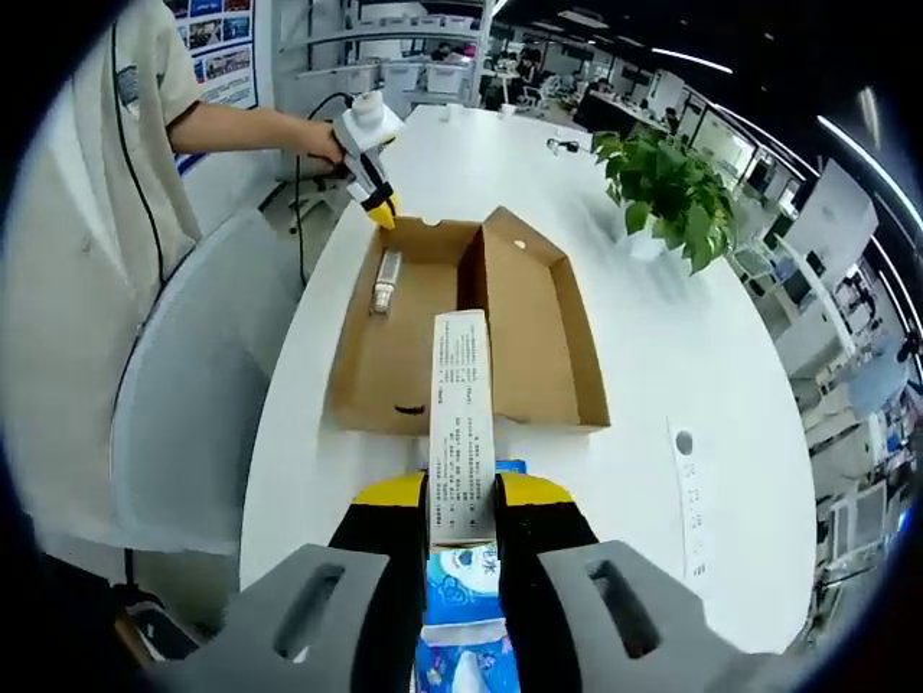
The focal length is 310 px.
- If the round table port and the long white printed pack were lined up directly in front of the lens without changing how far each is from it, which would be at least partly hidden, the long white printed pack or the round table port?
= the round table port
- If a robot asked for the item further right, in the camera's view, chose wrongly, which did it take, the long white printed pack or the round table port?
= the long white printed pack
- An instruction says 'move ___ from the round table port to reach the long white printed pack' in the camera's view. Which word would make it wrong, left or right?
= right
